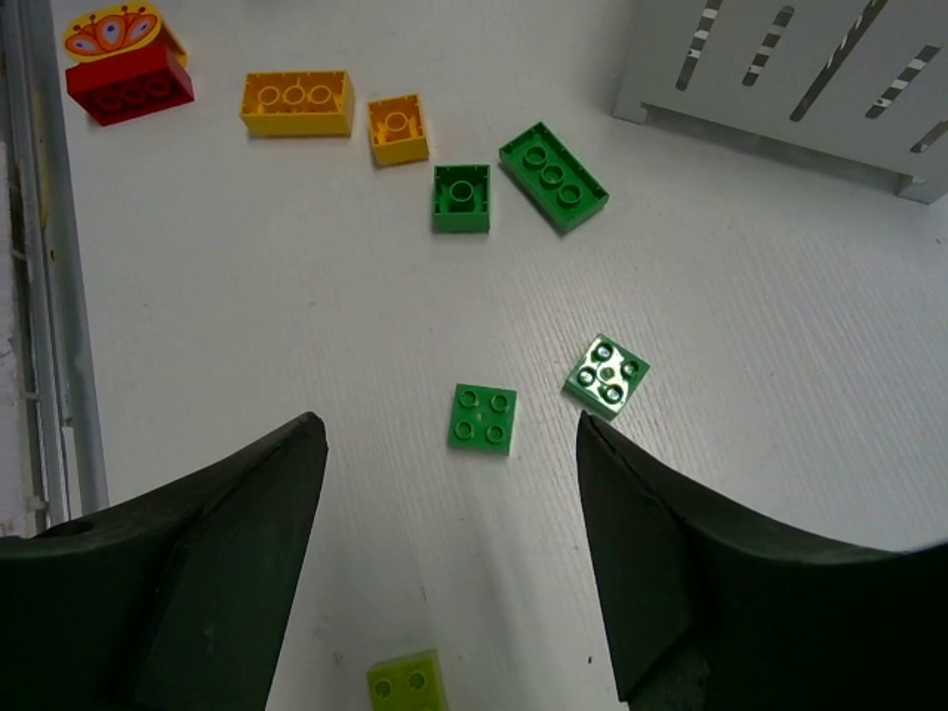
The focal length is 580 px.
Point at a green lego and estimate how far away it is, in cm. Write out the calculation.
Pixel: (482, 415)
Opposite edges: (452, 414), (513, 422)
Size in the image = sqrt((513 - 452)^2 + (422 - 414)^2) = 62 px
Physical size: about 3.1 cm
Depth = focal length * physical size / size in the image = 580 * 3.1 / 62 = 29.0 cm
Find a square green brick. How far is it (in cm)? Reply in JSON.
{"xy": [403, 685], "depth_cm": 27.2}
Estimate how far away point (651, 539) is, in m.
0.090
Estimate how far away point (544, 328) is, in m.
0.325
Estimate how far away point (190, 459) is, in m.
0.319
